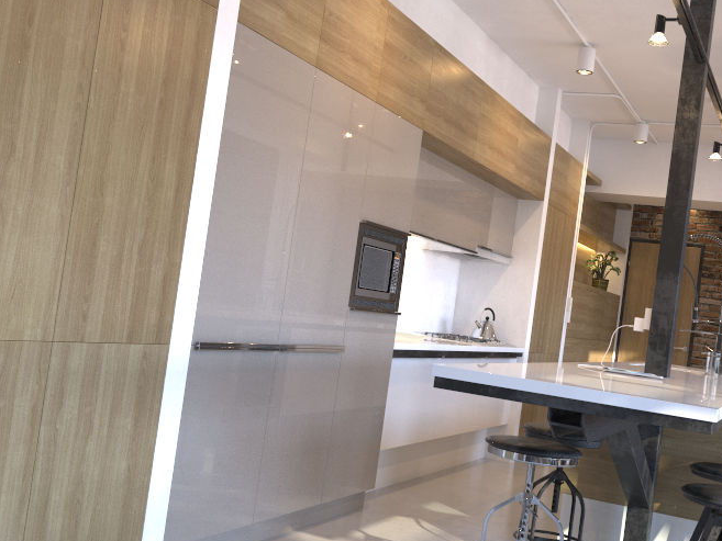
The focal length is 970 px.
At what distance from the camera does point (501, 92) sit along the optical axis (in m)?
6.64

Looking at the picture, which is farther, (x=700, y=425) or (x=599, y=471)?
(x=599, y=471)

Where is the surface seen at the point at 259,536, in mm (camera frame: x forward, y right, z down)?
(4119, -425, 1119)

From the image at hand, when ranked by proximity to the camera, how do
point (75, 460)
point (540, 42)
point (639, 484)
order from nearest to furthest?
1. point (75, 460)
2. point (639, 484)
3. point (540, 42)

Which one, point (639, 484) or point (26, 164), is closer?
point (26, 164)

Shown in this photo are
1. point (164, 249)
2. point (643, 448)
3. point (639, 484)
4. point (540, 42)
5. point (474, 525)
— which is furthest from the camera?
point (540, 42)

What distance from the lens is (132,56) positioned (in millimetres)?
2986

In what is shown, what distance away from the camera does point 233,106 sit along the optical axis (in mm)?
3502

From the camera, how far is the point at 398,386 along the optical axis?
530cm

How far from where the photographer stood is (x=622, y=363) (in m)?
5.41

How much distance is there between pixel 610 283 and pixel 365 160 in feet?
22.0

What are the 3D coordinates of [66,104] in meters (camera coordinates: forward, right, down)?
(2.76, -0.83, -0.47)

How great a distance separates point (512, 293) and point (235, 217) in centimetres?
415

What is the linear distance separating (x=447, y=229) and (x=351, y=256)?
1.76 meters

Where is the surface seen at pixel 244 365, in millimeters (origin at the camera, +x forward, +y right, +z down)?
(3763, -447, 368)

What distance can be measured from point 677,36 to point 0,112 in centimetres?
436

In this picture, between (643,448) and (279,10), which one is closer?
(279,10)

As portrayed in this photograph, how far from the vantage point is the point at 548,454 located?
3.37m

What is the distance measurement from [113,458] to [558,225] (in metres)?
5.37

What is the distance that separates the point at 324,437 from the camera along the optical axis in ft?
14.6

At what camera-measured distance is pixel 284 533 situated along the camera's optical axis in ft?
14.1

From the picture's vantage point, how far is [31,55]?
8.61 feet

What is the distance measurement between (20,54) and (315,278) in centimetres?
186
